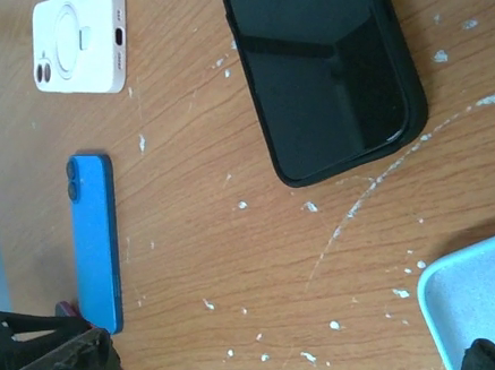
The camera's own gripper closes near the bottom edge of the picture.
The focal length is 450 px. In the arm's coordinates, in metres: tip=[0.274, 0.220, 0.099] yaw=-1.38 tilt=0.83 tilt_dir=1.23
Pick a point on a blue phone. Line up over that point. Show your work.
Blue phone: pixel (90, 175)
Going straight down, the gripper lands at: (463, 272)
Error right in the image ≈ -0.294 m
Error up in the image ≈ 0.029 m
Image right, in the arm's axes = (cos(yaw), sin(yaw)) = (cos(-1.38), sin(-1.38)) = (0.190, -0.982)
Image up, in the arm's axes = (-sin(yaw), cos(yaw)) = (0.982, 0.190)
Move = error right × image right + error up × image up = -0.294 × (0.190, -0.982) + 0.029 × (0.982, 0.190) = (-0.027, 0.294) m
New position = tip + move = (0.274, 0.220) + (-0.027, 0.294) = (0.247, 0.514) m
Distance to move = √((-0.027)² + 0.294²) = 0.295 m
Lined up already (within 0.02 m)? 0.295 ≥ 0.02, so no
